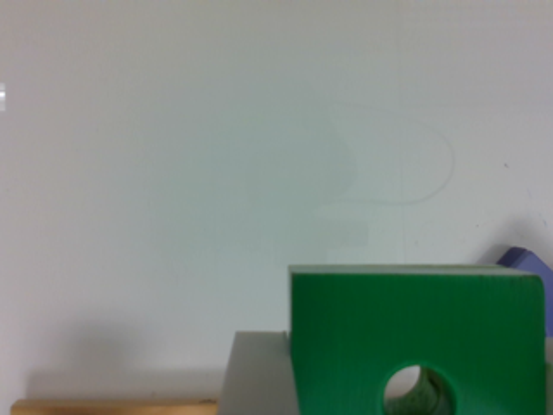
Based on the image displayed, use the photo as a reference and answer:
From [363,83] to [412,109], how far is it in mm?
39

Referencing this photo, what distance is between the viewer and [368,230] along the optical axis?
0.376 metres

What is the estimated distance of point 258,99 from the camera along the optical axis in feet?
1.219

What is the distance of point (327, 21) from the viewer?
0.371 m

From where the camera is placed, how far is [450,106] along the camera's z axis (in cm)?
37.4

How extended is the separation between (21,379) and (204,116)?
22.5 centimetres

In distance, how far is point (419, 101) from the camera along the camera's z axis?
0.373 metres

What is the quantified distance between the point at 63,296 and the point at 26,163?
96 mm

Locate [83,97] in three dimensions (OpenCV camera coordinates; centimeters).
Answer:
(-13.4, -7.5, 37.0)

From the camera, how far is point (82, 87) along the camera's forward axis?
1.214 ft

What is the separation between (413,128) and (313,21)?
102 millimetres

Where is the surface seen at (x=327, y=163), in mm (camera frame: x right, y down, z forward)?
(35, -30, 374)

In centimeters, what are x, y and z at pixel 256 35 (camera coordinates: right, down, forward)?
(-1.5, -11.9, 37.0)

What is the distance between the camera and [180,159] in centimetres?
37.3

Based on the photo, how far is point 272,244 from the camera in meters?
0.376

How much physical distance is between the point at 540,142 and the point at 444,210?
81 mm

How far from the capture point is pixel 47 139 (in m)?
0.371

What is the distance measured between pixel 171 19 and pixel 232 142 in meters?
0.094
